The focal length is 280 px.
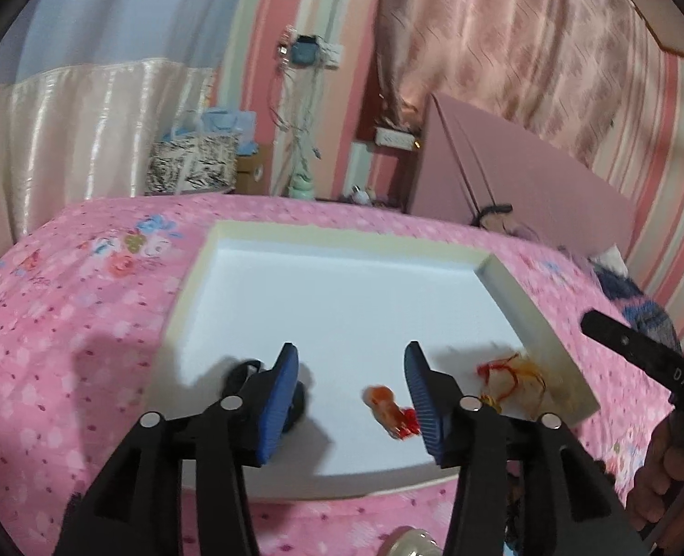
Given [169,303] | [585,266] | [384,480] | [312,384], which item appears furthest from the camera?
[585,266]

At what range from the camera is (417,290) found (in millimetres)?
287

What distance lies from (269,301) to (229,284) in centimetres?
4.2

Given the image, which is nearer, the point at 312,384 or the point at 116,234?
the point at 312,384

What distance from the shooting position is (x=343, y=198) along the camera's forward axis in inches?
43.50

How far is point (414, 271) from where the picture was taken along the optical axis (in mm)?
315

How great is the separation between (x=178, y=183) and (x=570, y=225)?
1723mm

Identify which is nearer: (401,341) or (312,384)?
(312,384)

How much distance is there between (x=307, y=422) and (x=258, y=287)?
0.131 meters

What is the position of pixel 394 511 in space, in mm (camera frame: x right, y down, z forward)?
(28, 130, 117)

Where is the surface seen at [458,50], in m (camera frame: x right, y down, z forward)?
(0.427, -0.849, 0.739)

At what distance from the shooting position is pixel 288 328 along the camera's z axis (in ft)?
0.710

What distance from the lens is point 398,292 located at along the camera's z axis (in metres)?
0.279

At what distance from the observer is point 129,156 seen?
1.264ft

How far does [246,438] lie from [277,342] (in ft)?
0.457

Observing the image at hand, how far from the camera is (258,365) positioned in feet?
0.481

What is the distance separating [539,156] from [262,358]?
1391 mm

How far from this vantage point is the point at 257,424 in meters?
0.070

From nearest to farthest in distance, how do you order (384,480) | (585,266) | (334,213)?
(384,480) → (334,213) → (585,266)

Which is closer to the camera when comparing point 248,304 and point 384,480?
point 384,480

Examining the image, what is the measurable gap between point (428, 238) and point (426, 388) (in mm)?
324

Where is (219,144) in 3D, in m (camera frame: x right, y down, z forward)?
(-0.296, -0.322, 0.588)

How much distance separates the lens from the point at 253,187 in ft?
2.757
